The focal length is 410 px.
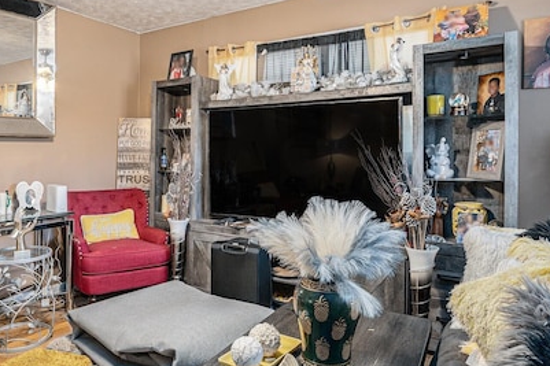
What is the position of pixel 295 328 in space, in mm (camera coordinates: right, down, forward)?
(72, 603, 1822)

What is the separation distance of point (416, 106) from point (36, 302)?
3188 millimetres

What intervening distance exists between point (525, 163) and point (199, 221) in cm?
230

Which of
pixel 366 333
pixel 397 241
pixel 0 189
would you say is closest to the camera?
pixel 397 241

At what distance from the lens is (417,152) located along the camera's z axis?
8.85 ft

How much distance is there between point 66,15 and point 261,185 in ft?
7.67

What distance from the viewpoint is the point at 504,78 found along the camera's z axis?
265 centimetres

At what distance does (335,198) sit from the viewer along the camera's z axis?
3081 millimetres

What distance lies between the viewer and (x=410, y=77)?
284cm

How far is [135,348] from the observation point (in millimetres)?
1972

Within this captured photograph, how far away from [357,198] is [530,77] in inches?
49.7

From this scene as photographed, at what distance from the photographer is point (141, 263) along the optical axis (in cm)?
311

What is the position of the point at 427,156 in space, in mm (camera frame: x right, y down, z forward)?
(969, -184, 2857)

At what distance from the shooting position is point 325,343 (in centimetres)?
141

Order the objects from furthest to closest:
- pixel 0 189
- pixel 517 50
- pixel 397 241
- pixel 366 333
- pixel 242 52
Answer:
pixel 242 52
pixel 0 189
pixel 517 50
pixel 366 333
pixel 397 241

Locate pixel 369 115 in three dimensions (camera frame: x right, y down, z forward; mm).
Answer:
(636, -476, 2943)

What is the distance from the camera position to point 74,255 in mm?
3016

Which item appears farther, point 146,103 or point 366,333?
point 146,103

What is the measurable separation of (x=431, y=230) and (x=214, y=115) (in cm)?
188

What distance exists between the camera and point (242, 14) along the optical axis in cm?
361

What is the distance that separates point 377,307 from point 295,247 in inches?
12.2

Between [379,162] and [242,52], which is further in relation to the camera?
[242,52]

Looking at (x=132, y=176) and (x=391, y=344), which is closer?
(x=391, y=344)
